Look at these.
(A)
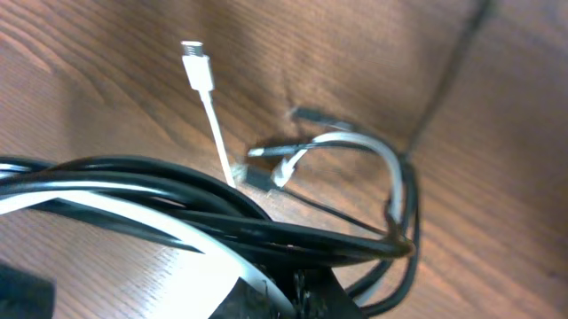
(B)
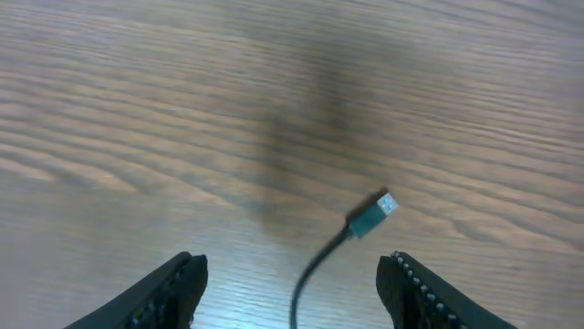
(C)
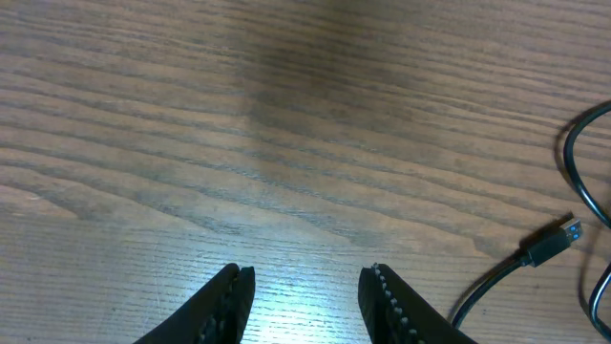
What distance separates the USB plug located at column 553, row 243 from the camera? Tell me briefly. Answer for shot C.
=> Depth: 0.196 meters.
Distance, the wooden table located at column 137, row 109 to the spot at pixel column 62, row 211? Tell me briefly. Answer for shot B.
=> Around 0.092 meters.
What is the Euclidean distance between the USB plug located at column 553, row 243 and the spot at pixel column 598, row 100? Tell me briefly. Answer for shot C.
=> Roughly 0.095 meters in a straight line.
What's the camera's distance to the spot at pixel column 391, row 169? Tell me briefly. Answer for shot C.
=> 0.189 meters.
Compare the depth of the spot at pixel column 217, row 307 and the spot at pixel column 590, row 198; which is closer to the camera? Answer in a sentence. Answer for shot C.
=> That's the spot at pixel column 217, row 307.
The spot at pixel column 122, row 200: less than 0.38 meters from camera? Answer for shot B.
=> Yes
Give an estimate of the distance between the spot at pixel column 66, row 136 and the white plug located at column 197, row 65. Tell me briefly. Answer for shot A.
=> Estimated: 0.135 meters.
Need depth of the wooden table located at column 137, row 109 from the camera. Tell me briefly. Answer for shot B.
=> 0.233 meters.
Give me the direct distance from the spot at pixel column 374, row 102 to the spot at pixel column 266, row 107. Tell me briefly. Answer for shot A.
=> About 0.088 meters apart.
